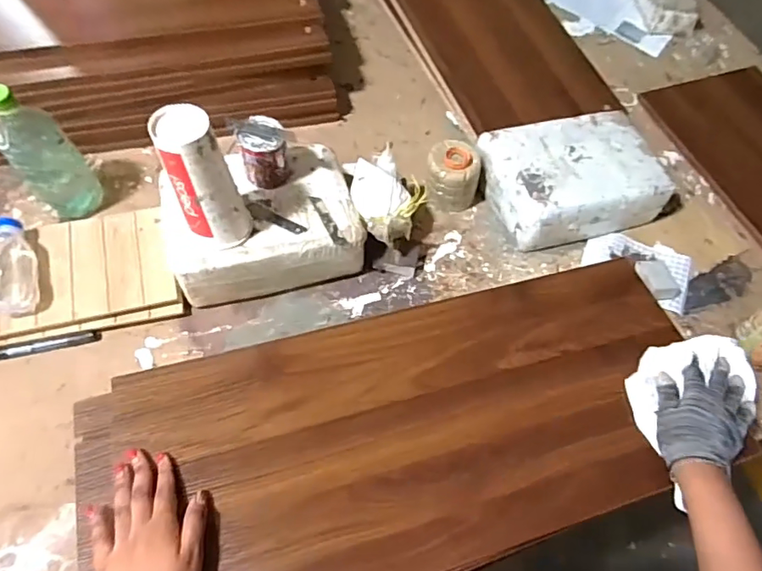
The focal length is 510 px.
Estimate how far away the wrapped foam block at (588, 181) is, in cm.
89.5
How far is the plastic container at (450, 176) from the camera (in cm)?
87.1
